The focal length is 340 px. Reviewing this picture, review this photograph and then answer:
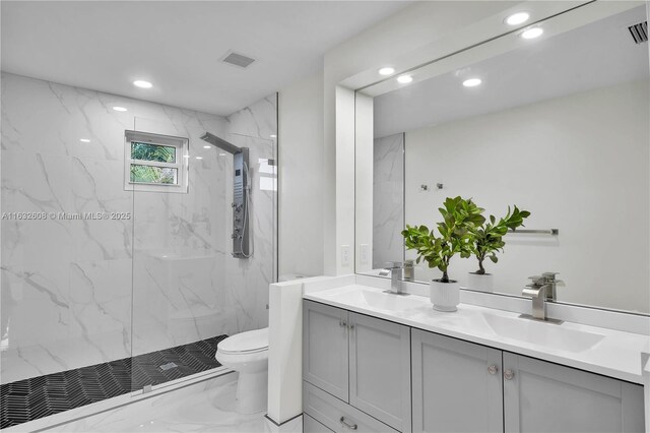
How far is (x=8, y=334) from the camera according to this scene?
2604 millimetres

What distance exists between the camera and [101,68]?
2639mm

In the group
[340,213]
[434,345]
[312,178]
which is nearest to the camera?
[434,345]

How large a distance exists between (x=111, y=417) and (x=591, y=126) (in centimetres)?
328

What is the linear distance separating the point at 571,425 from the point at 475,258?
0.82 meters

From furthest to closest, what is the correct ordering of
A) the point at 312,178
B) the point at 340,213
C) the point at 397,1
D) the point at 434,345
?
the point at 312,178 > the point at 340,213 > the point at 397,1 > the point at 434,345

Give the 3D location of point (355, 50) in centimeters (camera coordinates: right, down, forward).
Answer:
(20, -106, 217)

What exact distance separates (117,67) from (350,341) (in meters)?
2.64

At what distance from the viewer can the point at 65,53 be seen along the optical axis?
2.39m

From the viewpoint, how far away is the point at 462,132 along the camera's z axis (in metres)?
1.83

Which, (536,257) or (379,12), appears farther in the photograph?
(379,12)

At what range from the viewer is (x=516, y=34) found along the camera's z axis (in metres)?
1.60

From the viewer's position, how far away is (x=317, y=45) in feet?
7.59

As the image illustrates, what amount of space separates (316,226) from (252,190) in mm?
720

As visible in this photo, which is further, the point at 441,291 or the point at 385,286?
the point at 385,286

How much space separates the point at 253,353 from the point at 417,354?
1320 millimetres

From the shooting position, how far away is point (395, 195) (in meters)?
2.15

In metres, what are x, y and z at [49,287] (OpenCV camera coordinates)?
(-2.25, 0.57, 2.77)

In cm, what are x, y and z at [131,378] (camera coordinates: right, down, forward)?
(-153, 128, 270)

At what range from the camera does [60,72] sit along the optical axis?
2699 millimetres

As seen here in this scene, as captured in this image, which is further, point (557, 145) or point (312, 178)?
point (312, 178)

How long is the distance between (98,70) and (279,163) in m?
1.59

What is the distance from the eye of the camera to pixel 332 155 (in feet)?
7.63
